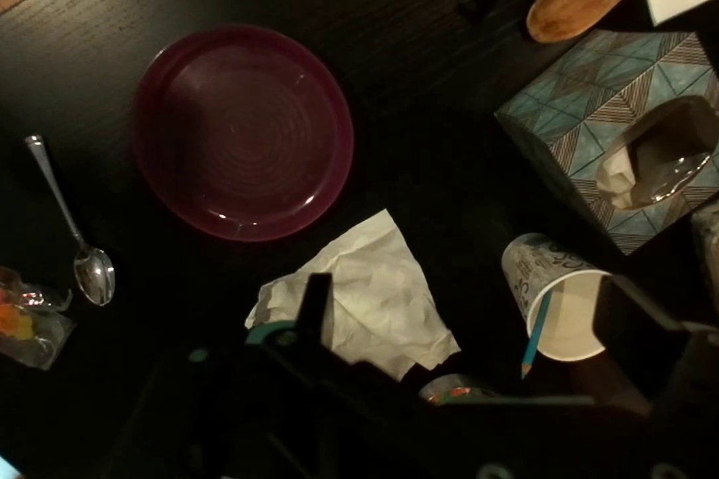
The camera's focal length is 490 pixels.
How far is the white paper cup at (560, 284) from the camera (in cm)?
45.3
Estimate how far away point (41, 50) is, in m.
0.398
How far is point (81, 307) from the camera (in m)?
0.491
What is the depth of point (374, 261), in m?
0.486
